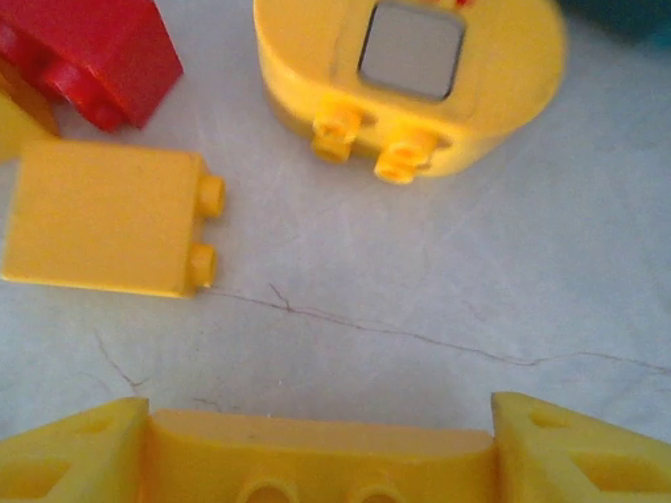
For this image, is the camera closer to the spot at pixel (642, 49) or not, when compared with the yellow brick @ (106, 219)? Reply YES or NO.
NO.
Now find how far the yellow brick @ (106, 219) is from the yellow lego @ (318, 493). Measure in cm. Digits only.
6.9
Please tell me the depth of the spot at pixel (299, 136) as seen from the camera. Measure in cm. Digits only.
12.8
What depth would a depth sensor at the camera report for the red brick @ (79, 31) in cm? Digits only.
9.5
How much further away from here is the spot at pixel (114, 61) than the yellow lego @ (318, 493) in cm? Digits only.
2.5
